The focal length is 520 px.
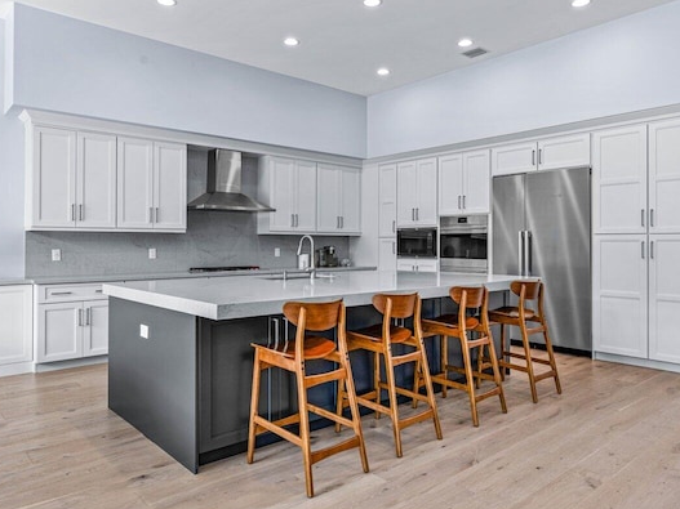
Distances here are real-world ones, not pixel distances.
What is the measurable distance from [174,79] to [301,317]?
390 centimetres

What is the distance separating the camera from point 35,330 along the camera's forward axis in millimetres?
4471

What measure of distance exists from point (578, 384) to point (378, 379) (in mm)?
1887

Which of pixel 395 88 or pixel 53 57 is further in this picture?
pixel 395 88

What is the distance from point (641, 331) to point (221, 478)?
160 inches

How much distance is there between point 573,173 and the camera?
17.0 ft

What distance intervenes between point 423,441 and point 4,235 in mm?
4277

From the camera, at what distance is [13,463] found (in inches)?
103

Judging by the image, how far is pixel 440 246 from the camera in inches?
254

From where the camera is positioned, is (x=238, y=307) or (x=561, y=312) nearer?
(x=238, y=307)

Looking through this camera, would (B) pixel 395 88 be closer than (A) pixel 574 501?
No

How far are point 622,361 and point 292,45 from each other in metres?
4.46

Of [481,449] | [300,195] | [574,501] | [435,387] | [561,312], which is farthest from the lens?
[300,195]

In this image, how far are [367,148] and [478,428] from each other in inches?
188

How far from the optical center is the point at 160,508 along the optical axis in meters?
2.17

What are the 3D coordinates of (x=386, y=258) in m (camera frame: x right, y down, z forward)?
(0.64, 0.05, 7.15)

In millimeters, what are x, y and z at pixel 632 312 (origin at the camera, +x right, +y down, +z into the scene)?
(2703, 537, 4818)

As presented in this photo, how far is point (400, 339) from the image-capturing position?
298cm

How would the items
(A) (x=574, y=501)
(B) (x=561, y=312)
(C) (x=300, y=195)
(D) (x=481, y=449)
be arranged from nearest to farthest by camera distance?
(A) (x=574, y=501) < (D) (x=481, y=449) < (B) (x=561, y=312) < (C) (x=300, y=195)

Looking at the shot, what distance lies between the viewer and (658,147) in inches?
182

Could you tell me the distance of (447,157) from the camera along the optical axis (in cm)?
640

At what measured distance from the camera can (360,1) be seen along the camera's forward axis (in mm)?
4309

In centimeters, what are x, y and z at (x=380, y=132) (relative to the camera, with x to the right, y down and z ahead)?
(54, -165, 702)
